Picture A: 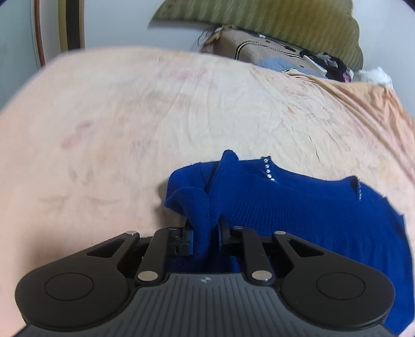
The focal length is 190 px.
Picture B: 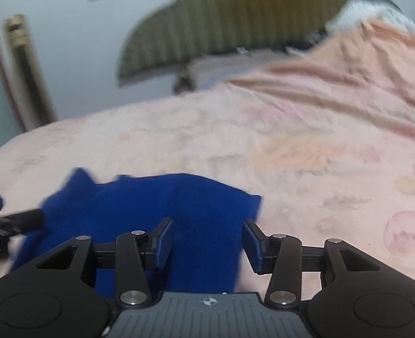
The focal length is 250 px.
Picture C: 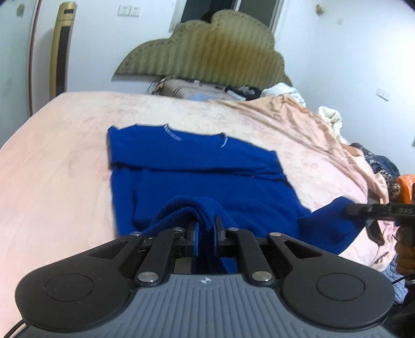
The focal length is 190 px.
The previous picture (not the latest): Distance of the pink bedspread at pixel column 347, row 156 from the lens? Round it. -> Its depth is about 27 cm.
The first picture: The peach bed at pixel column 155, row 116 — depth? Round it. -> Close to 24 cm.
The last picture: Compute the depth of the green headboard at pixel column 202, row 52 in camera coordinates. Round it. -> The depth is 145 cm.
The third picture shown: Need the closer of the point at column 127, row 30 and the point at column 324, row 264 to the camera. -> The point at column 324, row 264 is closer.
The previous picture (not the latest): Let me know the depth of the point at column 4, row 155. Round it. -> Estimated at 57 cm.
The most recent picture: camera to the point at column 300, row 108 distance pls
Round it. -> It's about 98 cm away.
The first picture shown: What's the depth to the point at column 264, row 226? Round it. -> That's 15 cm.
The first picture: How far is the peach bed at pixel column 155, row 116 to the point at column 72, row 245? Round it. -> Straight line: 18 cm.
